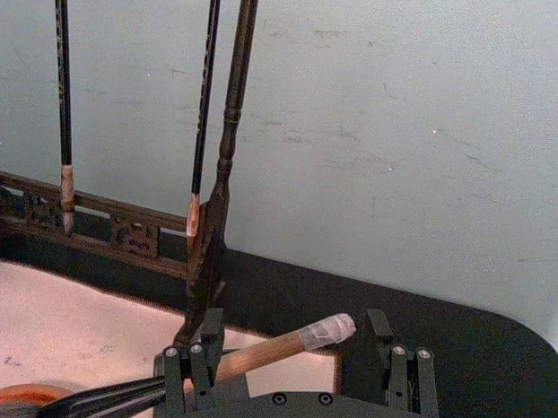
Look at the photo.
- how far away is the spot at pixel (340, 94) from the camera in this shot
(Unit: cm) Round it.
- It's about 40 cm away.
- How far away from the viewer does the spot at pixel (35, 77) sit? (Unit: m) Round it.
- 0.47 m, roughly.
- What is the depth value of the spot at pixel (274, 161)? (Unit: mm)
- The depth is 443 mm.
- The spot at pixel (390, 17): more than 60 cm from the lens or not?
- no
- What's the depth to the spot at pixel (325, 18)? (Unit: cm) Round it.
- About 38 cm.
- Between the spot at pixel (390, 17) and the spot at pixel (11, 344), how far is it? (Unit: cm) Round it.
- About 47 cm, straight-line.
